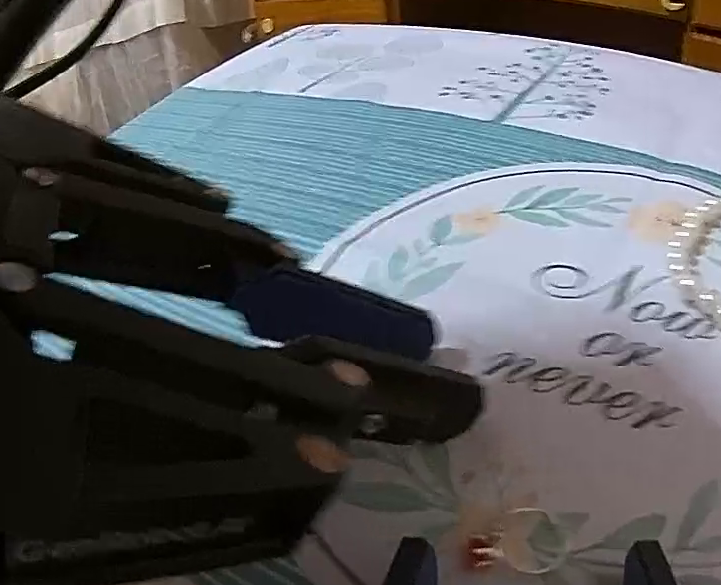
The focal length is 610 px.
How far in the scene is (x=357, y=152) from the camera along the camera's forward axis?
27.9cm

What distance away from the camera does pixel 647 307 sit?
17.3cm

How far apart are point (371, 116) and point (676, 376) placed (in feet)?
0.69

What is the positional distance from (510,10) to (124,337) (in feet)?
3.19

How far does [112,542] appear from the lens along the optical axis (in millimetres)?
63

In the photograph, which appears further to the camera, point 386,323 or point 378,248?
point 378,248

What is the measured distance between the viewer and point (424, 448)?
15.1cm

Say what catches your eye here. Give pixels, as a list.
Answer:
- ring (519, 538)

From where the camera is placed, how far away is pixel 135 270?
13.4cm

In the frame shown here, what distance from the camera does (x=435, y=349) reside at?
17.6 cm

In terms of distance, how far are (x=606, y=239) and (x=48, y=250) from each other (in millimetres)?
177

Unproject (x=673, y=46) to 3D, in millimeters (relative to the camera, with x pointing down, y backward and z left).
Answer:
(-392, -776, -435)

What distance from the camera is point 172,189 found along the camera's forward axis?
5.68 inches

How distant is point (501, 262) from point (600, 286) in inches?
1.34

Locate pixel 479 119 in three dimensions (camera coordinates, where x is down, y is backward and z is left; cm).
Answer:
(-8.5, -28.6, -5.4)

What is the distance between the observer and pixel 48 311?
0.08 metres

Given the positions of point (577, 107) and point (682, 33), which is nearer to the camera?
point (577, 107)

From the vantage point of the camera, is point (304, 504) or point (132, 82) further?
point (132, 82)
